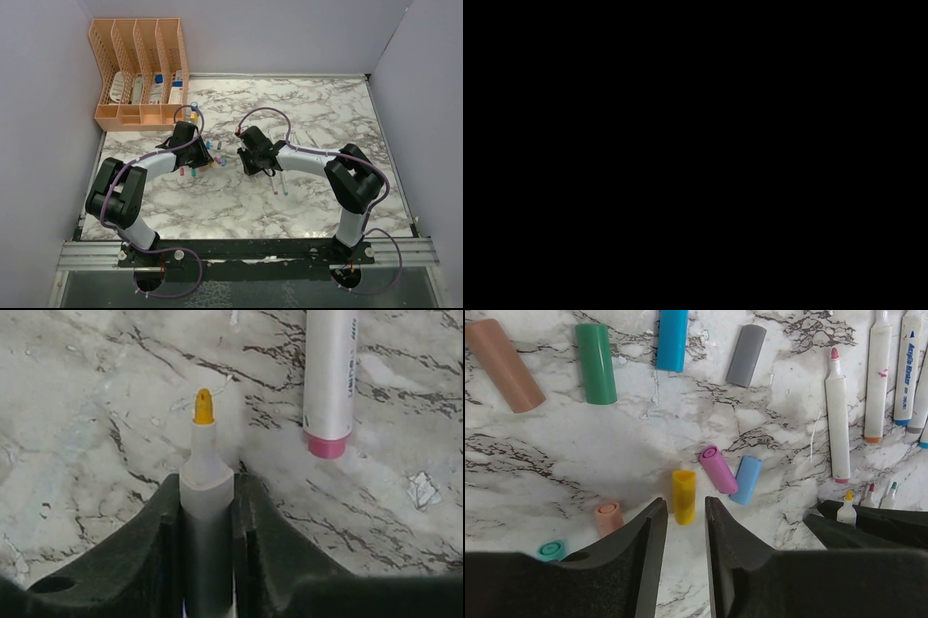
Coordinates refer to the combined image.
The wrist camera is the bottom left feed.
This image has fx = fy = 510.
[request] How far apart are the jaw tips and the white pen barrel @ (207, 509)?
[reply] 0.036 m
